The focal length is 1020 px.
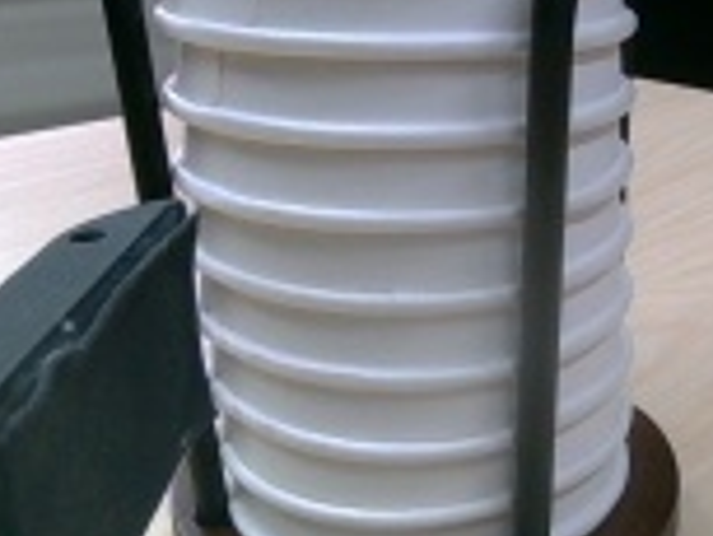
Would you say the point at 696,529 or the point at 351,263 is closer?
the point at 351,263

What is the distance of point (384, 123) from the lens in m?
0.15

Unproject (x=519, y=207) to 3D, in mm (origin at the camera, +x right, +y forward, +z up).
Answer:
(26, 161, 10)

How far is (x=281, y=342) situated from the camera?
0.575 feet

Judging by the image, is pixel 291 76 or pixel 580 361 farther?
pixel 580 361

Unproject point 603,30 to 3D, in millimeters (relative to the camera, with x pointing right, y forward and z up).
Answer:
(41, 164, 40)

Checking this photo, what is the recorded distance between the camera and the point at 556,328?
0.16m

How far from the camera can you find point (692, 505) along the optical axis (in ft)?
0.73

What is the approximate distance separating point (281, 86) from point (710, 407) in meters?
0.16

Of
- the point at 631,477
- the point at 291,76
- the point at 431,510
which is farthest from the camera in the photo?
the point at 631,477

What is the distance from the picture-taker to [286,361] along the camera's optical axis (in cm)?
17.4

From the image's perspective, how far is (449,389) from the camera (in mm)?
169

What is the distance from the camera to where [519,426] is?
17.1 cm

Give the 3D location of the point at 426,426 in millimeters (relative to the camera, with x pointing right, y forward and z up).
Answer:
(12, 173, -27)

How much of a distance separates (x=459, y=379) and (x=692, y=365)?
0.14 meters

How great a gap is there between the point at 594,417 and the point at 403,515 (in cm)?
4.0

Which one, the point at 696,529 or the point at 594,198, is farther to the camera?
the point at 696,529

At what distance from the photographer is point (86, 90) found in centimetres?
156.2

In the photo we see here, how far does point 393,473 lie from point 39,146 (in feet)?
1.30

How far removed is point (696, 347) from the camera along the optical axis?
291 mm

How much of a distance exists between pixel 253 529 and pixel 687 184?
30.3 cm

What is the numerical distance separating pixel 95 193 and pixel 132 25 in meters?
0.28

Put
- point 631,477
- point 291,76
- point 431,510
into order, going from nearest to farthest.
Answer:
point 291,76
point 431,510
point 631,477
